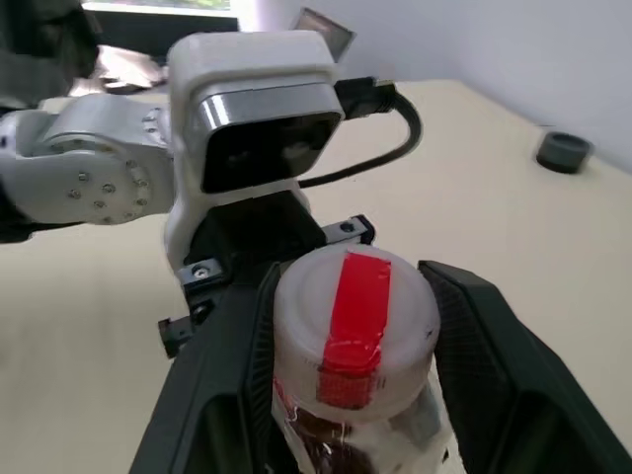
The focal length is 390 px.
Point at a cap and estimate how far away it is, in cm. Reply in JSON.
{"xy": [356, 313], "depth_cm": 8.1}
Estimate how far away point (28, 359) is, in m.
0.269
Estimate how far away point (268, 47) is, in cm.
10.6
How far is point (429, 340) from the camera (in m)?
0.081
